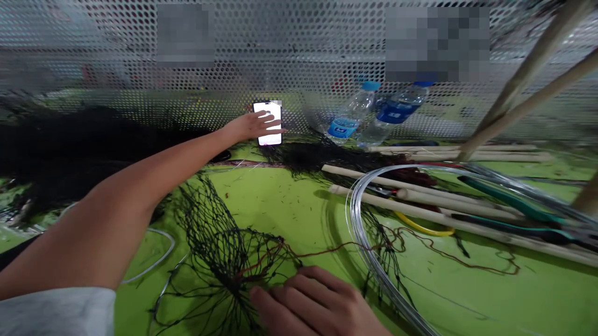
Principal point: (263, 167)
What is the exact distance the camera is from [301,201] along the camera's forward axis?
32.2 centimetres

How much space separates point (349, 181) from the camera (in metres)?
0.359

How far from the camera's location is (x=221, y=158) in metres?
0.438

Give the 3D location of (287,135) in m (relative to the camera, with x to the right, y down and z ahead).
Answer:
(0.085, -0.147, 0.517)

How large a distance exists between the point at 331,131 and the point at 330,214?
0.948 feet

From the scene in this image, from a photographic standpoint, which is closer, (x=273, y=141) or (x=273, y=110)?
(x=273, y=110)

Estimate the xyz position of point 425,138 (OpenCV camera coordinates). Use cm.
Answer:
(56.0, -13.3, 51.5)

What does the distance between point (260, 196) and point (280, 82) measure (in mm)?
1234

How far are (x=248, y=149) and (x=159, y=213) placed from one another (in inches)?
11.69

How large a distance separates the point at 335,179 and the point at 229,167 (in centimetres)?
27.9

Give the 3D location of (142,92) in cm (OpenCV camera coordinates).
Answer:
(-102.2, -84.6, 126.2)

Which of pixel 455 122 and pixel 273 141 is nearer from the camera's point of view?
pixel 273 141

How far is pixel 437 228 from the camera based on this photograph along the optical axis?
284 mm

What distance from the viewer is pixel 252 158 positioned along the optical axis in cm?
43.0

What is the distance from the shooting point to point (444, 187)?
14.02 inches

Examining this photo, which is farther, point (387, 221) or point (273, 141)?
point (273, 141)

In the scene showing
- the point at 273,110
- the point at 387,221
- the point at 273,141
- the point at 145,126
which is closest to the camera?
the point at 387,221

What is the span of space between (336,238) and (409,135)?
557mm

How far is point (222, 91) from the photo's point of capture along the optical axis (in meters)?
1.219

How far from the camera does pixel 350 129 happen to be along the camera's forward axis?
1.292ft

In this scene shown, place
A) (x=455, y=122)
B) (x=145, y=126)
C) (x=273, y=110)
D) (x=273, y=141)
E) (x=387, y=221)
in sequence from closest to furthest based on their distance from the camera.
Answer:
1. (x=387, y=221)
2. (x=273, y=110)
3. (x=273, y=141)
4. (x=455, y=122)
5. (x=145, y=126)

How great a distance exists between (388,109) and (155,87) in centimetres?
157.2

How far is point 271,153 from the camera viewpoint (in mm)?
441
